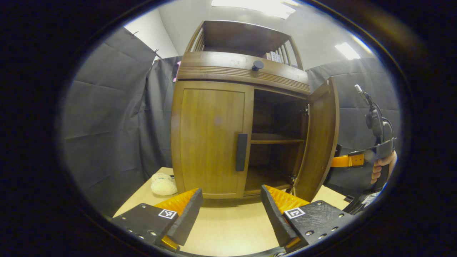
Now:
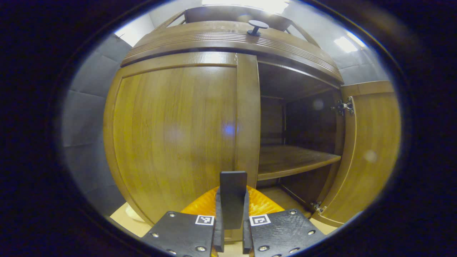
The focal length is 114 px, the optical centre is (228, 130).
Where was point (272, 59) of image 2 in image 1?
[262, 87]
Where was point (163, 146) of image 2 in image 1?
[213, 124]
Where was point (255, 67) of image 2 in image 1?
[252, 93]
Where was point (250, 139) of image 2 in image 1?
[247, 123]
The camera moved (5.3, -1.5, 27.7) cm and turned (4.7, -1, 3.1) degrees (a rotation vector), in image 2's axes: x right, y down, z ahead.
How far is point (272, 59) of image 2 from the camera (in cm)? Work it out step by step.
Match in image 1: (262, 87)
Lens distortion: too large to triangulate
Estimated depth: about 17.5 cm
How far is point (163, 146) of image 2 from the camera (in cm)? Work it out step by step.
Match in image 1: (213, 124)
Lens distortion: too large to triangulate
Estimated depth: about 15.8 cm
